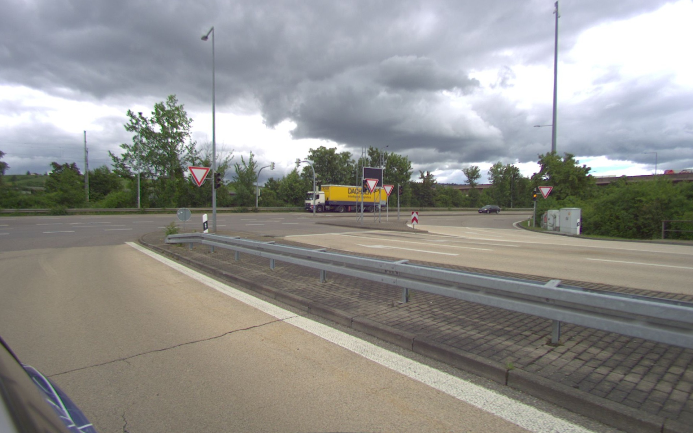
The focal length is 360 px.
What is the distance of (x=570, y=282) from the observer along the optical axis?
6135mm

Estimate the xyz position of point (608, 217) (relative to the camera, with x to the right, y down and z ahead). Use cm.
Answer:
(1712, 13, 2304)

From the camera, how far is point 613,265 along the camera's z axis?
8.65 m

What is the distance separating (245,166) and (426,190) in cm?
3599

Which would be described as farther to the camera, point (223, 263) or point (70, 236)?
point (70, 236)

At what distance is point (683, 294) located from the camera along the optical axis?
509 centimetres

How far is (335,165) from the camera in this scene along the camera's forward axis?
2289 inches

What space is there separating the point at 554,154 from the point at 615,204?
523 inches

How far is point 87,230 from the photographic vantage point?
72.9 ft

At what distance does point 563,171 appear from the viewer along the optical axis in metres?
33.4

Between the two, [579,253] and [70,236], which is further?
[70,236]

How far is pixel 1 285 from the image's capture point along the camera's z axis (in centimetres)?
735

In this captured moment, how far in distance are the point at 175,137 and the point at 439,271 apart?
44596mm

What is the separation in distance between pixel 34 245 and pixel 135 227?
10.2 metres

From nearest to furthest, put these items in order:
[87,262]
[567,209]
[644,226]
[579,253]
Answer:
[87,262] < [579,253] < [644,226] < [567,209]

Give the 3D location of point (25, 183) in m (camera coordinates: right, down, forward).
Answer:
(-35.00, -3.37, 39.87)

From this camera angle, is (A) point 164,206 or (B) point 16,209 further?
(A) point 164,206

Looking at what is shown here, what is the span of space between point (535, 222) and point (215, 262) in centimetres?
3782

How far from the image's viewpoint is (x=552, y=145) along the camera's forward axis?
42603 millimetres

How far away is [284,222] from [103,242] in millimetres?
16481

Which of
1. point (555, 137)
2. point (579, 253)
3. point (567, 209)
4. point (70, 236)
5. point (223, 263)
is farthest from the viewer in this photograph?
point (555, 137)

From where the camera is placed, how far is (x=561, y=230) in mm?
26661

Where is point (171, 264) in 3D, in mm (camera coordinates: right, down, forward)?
(-4640, 1307, 9868)
